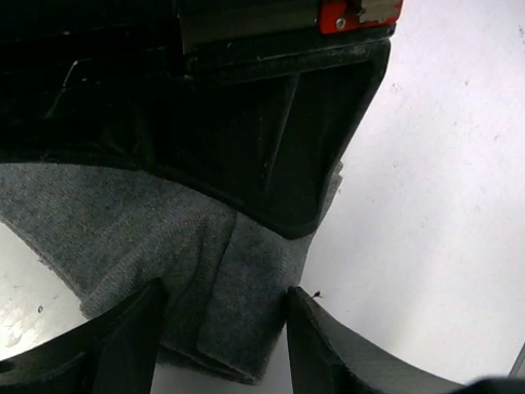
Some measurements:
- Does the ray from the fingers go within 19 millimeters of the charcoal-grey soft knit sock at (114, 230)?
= No
